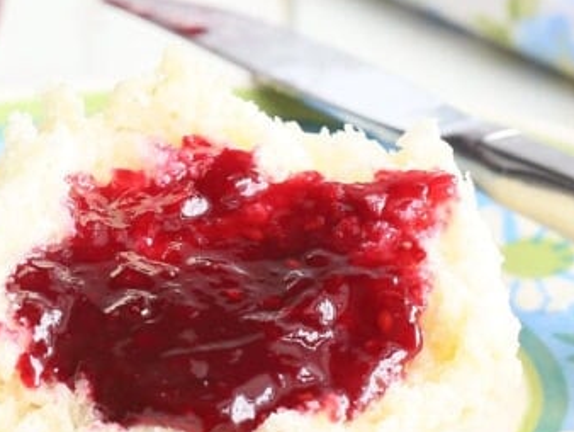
Query: Where along the depth axis is the jam spread on biscuit near [228, 289], counting from the camera? (Unit: mm)
Result: 498
